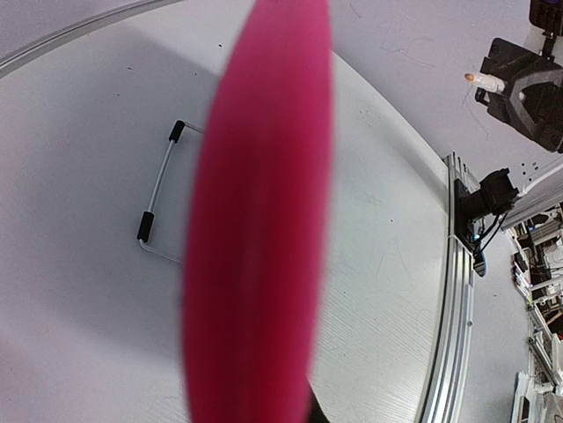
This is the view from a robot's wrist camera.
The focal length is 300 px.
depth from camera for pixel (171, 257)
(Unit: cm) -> around 26.7 centimetres
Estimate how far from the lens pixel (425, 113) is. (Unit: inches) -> around 27.3 inches
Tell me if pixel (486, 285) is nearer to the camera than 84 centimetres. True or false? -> true
